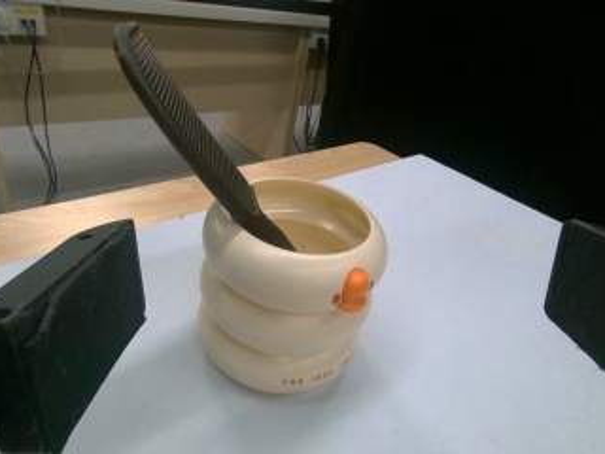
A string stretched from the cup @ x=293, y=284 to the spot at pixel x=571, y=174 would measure 3.7 feet.
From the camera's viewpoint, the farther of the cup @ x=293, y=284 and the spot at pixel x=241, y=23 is the spot at pixel x=241, y=23.
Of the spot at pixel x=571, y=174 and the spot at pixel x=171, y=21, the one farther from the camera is the spot at pixel x=171, y=21.
